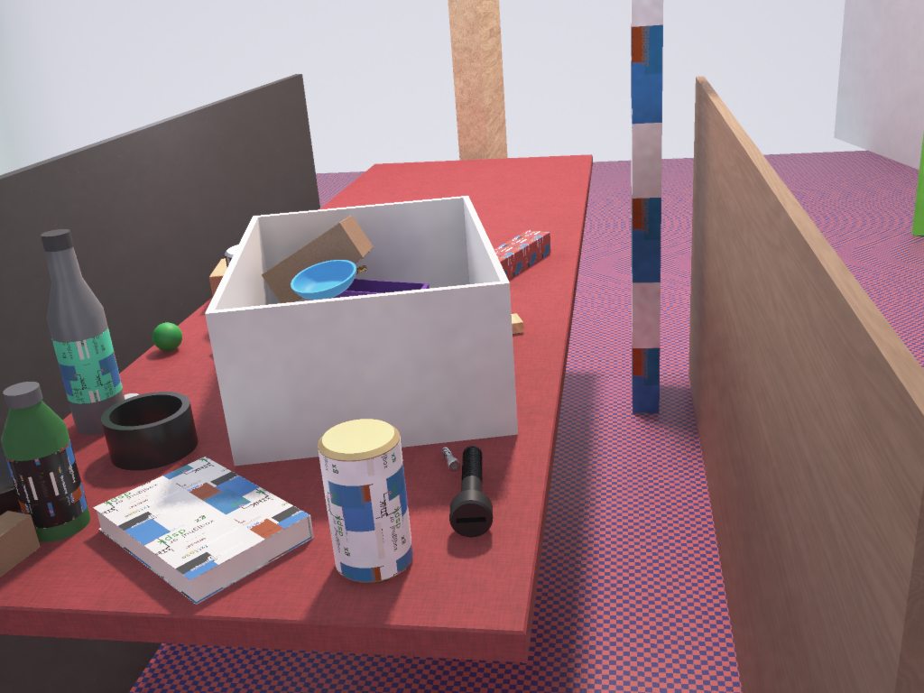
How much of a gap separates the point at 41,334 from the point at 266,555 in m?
0.73

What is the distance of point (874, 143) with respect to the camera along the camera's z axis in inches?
199.85

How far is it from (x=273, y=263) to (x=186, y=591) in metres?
0.62

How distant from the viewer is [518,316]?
1251 mm

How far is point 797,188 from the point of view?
447.2 cm

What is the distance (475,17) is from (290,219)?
127.7 cm

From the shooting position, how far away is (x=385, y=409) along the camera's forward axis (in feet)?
3.08

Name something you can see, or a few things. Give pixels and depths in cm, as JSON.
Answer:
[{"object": "bottle", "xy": [79, 337], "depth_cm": 99.7}, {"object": "box", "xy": [318, 252], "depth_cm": 113.2}]

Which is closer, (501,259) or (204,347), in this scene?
(204,347)

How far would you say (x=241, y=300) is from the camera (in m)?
1.05

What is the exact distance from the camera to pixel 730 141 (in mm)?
1554

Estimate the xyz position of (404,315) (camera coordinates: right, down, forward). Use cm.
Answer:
(-5.7, -3.1, 90.3)

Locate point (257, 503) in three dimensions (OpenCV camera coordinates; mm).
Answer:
(-187, 144, 826)

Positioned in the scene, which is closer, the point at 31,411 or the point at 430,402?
the point at 31,411

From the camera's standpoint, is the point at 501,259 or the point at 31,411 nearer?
the point at 31,411

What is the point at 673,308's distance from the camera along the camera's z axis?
3.06 metres

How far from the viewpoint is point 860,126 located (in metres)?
5.23

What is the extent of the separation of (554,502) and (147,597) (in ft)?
4.41
